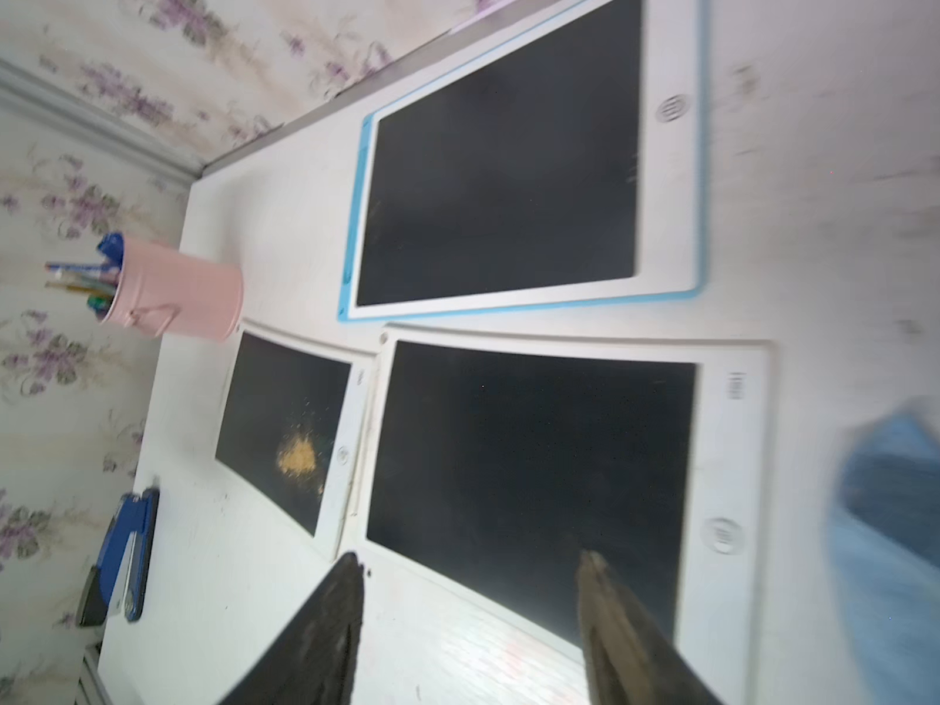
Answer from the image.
How far must I translate sideways so my jaws align with the light blue cloth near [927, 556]?
right 161 millimetres
